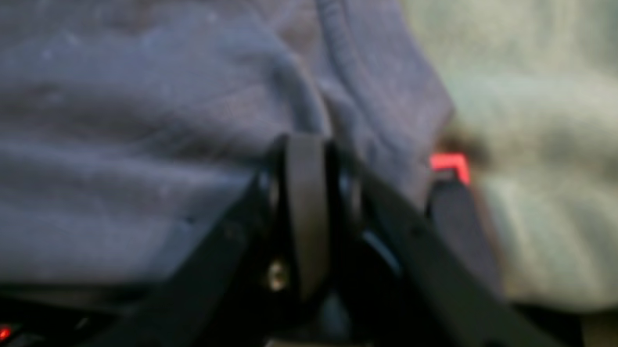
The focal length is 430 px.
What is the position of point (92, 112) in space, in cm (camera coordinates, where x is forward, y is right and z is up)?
(13.0, -6.3, 1.8)

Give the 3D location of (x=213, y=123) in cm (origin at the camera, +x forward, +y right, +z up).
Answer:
(12.5, -2.7, 1.4)

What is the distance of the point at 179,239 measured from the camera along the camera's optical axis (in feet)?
0.406

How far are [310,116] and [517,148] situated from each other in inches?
2.87

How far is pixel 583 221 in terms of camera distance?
13.9 centimetres

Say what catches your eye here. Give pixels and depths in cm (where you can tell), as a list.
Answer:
- shirt (59, 113): 13.0 cm
- stitched band (332, 19)

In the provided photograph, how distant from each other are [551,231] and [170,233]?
12.1 centimetres

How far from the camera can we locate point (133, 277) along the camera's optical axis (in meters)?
0.121

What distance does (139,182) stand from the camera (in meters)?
0.127

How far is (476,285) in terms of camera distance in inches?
2.66

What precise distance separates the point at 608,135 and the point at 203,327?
0.146 metres

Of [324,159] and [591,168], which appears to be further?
[591,168]

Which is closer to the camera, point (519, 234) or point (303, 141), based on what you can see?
point (303, 141)

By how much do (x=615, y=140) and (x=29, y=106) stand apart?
186 mm

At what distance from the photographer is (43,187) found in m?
0.127

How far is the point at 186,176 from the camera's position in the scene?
127 mm

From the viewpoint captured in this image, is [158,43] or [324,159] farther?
[158,43]

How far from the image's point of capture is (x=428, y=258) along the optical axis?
0.242ft
